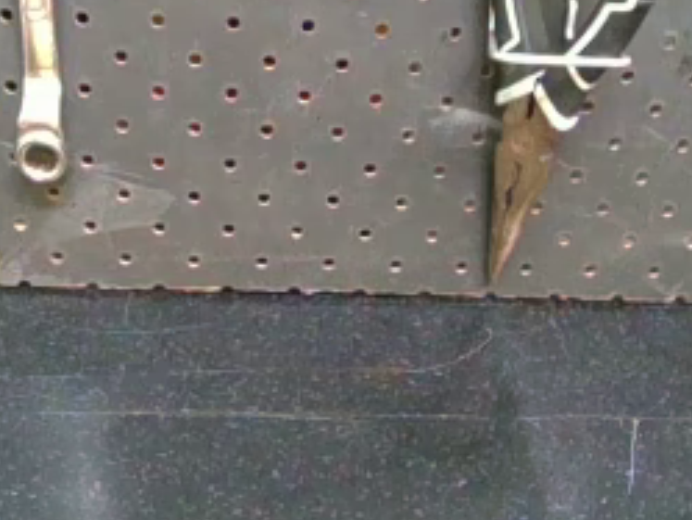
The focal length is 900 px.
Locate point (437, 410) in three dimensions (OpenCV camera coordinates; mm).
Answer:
(31, 51, 314)

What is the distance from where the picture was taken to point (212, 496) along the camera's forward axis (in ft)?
0.904

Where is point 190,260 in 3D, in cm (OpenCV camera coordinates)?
(-6.0, 0.0, 34.4)

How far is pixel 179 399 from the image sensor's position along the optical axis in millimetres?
306

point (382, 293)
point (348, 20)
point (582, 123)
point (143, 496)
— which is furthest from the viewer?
point (382, 293)

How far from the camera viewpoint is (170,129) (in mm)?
320

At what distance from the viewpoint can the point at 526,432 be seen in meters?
0.310

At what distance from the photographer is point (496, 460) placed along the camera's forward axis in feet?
0.984

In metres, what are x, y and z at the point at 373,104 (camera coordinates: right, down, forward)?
(0.010, -0.056, 0.326)

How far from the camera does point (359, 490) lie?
28.4 centimetres

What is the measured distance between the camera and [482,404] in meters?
0.319

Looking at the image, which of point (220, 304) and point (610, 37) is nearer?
point (610, 37)

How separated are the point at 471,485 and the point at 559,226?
11.4cm

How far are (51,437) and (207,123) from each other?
120 millimetres

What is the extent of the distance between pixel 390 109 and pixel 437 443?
0.386 feet

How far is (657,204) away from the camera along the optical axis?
354 millimetres

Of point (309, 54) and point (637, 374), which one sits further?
point (637, 374)

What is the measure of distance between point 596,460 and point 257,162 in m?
0.155

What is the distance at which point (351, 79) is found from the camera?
319 mm

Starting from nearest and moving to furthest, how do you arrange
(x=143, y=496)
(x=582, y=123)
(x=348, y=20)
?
(x=143, y=496)
(x=348, y=20)
(x=582, y=123)

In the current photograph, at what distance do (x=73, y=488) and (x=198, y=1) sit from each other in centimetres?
16.4

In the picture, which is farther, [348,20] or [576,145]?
[576,145]

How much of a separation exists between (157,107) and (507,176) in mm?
129
